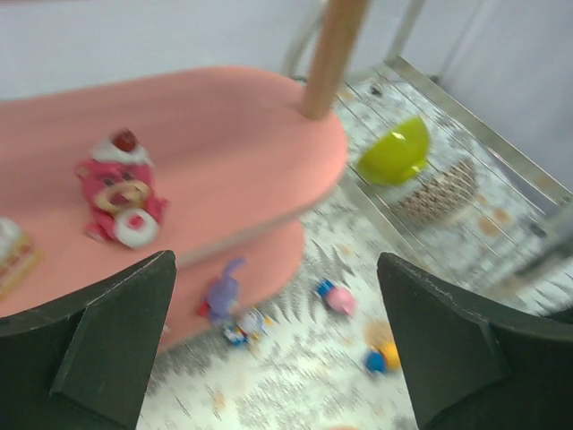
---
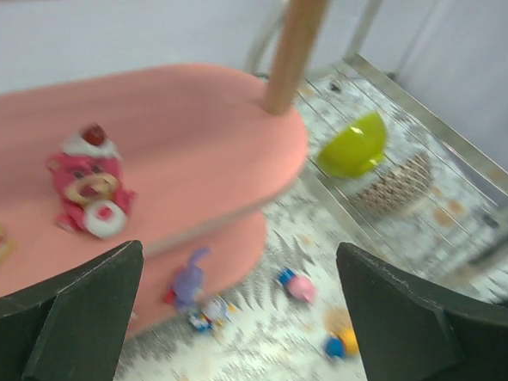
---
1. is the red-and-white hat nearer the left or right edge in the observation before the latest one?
Left.
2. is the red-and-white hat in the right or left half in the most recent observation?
Left.
